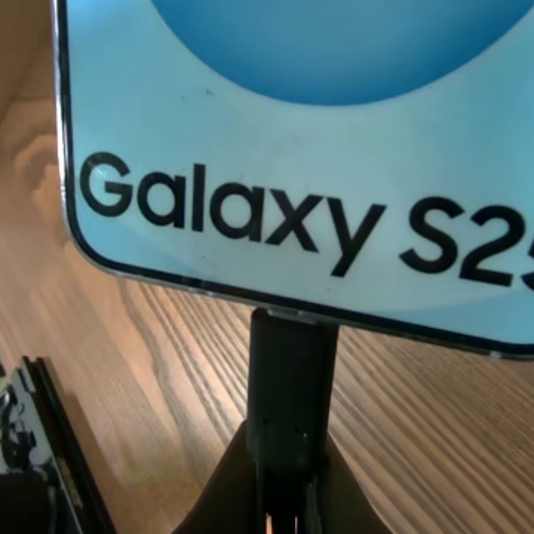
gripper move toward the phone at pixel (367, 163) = Right 1.0 centimetres; up 5.9 centimetres; back 1.8 centimetres.
